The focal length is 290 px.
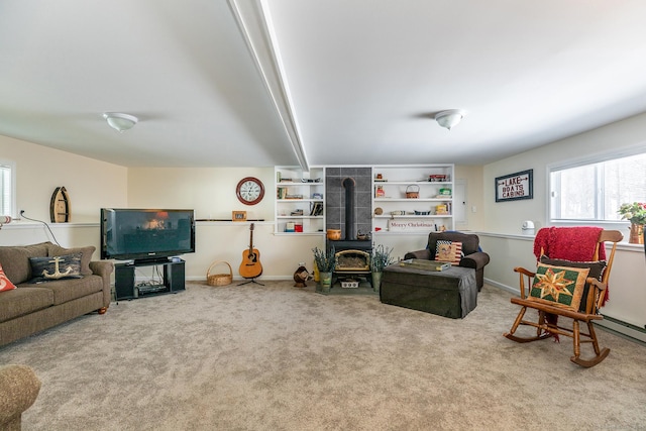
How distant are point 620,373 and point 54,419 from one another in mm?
3642

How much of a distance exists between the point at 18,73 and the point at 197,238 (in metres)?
3.58

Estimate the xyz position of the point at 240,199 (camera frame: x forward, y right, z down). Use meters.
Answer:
(5.32, -1.53, -0.30)

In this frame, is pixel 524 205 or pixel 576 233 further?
pixel 524 205

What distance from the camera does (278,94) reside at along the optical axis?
2014 mm

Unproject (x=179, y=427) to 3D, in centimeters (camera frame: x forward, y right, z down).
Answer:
(153, -77, 113)

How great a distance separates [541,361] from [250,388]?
2.18 m

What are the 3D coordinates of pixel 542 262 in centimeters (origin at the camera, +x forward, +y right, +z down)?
(276, 211, 46)

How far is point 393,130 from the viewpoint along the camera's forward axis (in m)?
3.21

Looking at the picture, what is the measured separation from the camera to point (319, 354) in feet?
7.66

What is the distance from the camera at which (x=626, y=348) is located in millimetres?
2426

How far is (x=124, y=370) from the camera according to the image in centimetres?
210

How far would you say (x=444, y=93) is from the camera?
225 cm

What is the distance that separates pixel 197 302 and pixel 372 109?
10.7 ft

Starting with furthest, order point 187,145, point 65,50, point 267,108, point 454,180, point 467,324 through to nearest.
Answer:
1. point 454,180
2. point 187,145
3. point 467,324
4. point 267,108
5. point 65,50

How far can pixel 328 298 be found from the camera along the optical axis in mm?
4027

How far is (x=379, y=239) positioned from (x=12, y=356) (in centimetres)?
465

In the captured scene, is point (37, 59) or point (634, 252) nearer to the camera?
point (37, 59)

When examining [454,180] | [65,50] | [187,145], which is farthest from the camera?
[454,180]

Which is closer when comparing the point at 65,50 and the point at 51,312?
the point at 65,50

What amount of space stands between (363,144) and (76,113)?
3.04 metres

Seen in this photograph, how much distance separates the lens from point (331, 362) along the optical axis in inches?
86.7

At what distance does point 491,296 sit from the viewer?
400 cm
